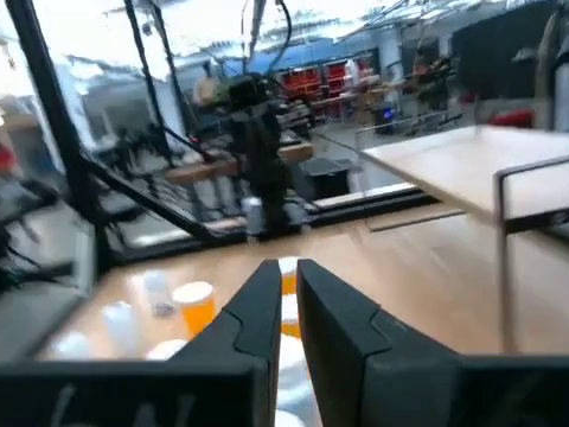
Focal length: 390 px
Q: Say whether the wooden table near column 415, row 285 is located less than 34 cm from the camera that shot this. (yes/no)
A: no
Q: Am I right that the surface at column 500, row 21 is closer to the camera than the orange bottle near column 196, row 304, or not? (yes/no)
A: no
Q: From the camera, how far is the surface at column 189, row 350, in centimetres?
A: 6.0
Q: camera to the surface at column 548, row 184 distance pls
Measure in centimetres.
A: 32.1
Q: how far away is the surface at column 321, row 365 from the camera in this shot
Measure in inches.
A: 3.4
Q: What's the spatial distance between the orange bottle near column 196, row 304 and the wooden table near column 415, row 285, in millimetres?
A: 277
